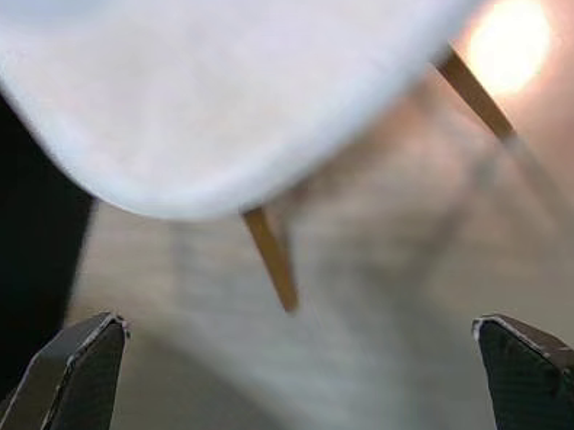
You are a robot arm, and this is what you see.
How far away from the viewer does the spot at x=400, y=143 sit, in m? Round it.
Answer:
About 0.92 m
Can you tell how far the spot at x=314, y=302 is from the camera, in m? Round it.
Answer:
About 0.85 m
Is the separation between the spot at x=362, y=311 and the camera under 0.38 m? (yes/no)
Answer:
No
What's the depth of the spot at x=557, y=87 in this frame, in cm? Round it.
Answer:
About 88 cm
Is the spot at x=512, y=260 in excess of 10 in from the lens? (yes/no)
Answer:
Yes
